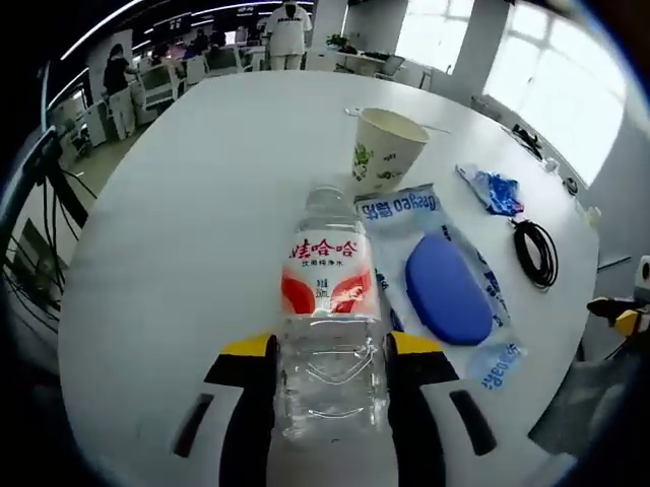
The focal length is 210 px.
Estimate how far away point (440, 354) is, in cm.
7.5
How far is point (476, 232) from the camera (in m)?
0.220
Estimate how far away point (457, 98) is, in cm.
120.8
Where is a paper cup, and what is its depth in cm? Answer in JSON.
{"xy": [391, 141], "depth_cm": 16.1}
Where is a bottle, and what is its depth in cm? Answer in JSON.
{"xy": [330, 395], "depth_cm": 7.3}
